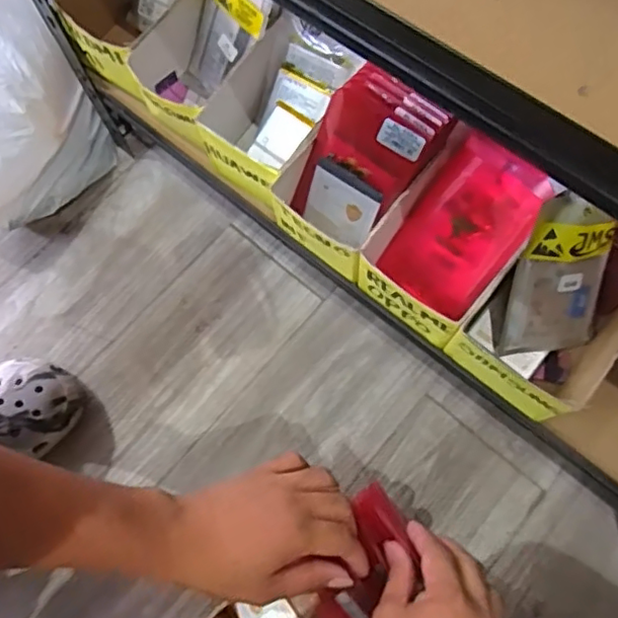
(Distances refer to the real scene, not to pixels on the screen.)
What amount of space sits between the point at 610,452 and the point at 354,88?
35.4cm

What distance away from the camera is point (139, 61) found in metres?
0.54

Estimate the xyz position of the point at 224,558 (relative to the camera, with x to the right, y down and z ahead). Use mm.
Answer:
(-58, 168, 422)

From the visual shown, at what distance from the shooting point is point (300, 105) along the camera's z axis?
55.7cm

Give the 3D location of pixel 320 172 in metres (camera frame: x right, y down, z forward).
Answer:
(0.010, -0.115, 0.503)

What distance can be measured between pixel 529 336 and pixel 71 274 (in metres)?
0.52

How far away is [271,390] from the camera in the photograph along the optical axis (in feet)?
2.22

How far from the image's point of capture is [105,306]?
2.325ft

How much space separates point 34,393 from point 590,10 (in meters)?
0.60

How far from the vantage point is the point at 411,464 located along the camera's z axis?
65.5 centimetres

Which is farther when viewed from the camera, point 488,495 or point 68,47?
point 488,495

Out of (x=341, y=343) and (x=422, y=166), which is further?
(x=341, y=343)

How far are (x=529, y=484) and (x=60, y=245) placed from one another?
0.59 meters

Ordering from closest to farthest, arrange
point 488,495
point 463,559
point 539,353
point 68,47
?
1. point 463,559
2. point 539,353
3. point 68,47
4. point 488,495

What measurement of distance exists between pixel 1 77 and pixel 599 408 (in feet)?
2.10

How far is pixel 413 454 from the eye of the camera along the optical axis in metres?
0.66

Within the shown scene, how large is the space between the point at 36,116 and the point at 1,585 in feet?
1.57

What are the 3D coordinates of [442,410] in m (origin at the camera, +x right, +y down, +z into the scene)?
(0.143, 0.108, 0.667)

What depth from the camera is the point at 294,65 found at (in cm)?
54.9

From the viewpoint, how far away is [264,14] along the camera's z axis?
516 mm

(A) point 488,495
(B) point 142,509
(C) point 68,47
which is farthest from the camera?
(A) point 488,495

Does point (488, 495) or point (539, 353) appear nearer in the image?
point (539, 353)

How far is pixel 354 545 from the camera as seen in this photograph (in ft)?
1.53
